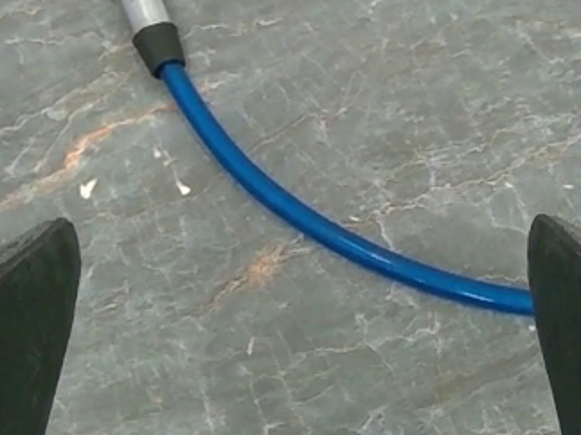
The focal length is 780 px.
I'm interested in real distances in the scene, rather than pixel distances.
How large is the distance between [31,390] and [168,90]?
0.973 ft

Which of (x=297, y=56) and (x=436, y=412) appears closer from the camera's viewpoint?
(x=436, y=412)

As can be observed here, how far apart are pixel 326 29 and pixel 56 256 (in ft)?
1.019

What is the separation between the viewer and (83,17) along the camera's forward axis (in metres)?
0.428

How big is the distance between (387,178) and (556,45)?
0.416 ft

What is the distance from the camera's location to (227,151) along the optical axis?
1.257 ft

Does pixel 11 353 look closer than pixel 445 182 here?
Yes

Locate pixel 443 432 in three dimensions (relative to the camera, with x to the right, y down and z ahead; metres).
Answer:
(0.066, 0.092, 0.345)

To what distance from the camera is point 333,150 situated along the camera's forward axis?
0.396 meters

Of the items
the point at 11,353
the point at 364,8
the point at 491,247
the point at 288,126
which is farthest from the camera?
the point at 364,8

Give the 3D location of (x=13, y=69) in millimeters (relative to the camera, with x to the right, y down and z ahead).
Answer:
(-148, -80, 415)

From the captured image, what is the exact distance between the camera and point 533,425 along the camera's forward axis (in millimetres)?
345

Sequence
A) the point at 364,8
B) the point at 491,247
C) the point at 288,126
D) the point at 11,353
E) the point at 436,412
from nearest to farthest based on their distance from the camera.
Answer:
the point at 11,353 → the point at 436,412 → the point at 491,247 → the point at 288,126 → the point at 364,8

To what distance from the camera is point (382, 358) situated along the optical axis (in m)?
0.357

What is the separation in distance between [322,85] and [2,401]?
0.313 meters

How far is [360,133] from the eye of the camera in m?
0.399

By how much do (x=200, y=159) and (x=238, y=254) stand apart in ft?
0.179

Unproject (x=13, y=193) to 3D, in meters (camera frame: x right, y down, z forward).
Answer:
(-0.137, -0.013, 0.389)

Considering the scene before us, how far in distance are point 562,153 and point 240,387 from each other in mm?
198

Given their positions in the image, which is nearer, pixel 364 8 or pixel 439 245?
pixel 439 245

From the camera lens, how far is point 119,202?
386mm

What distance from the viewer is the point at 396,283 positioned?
1.213 feet

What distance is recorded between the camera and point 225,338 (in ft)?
1.185
